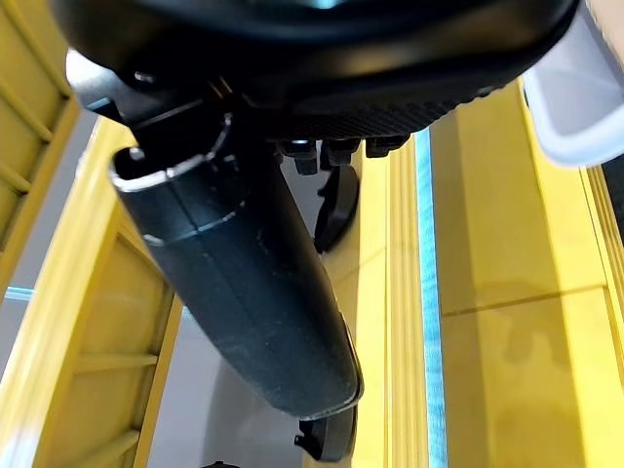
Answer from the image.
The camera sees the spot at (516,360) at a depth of 59.2 cm.
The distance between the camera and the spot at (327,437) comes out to 39.6 cm.
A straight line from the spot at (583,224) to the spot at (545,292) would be 13.8 cm long.
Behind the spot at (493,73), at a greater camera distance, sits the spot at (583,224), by 46.0 cm.
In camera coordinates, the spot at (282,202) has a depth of 6.4 cm.
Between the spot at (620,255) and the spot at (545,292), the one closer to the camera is the spot at (620,255).
